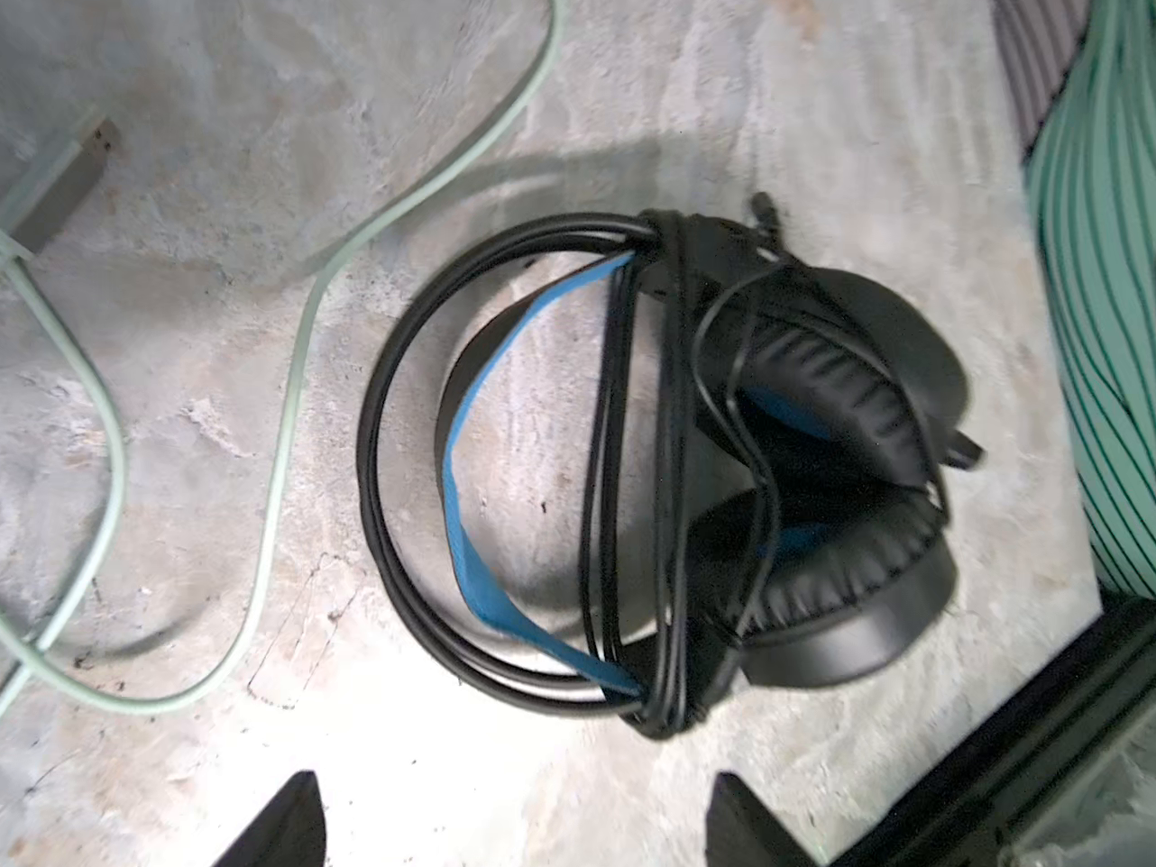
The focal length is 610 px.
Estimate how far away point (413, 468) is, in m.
0.237
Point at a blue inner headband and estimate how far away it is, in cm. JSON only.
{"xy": [486, 600], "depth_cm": 21.4}
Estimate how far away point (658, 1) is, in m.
0.266
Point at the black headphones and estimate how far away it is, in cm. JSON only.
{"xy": [805, 578], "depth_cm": 19.8}
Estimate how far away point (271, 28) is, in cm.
21.1
